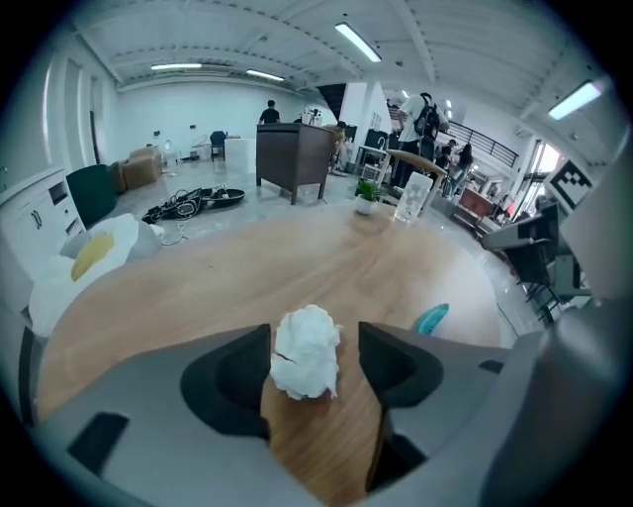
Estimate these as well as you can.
From where this photo was taken, how far away is the spot at x=195, y=198?
Answer:
About 1008 mm from the camera.
What distance is there between the spot at x=311, y=283 and the crumpled white paper ball at pixel x=308, y=352?
Answer:
Straight line: 87 mm.
camera to the crumpled white paper ball at pixel x=308, y=352 distance pls
Answer:
Estimated at 110 mm.
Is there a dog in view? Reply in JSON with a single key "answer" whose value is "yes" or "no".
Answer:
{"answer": "no"}
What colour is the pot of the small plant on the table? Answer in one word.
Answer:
White
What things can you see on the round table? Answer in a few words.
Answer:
Crumpled white paper, a small blue object, a potted plant, a clear container
